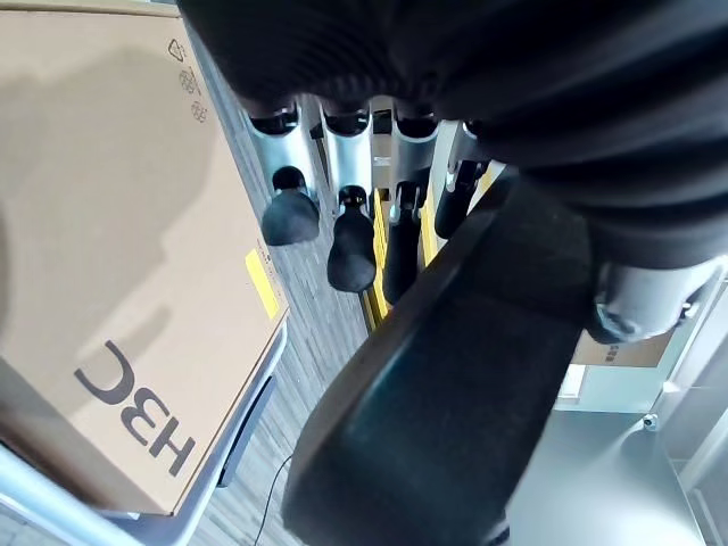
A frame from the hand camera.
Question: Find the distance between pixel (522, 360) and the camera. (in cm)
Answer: About 9.5 centimeters.

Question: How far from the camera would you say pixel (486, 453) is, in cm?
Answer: The camera is 9.2 centimeters from pixel (486, 453).

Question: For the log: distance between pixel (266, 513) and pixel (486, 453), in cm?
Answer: Approximately 144.0 centimeters.

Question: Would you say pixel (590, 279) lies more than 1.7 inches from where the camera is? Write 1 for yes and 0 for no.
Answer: 1

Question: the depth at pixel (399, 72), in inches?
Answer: Estimated at 2.8 inches.

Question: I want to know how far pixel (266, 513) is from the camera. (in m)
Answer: It's about 1.253 meters away.

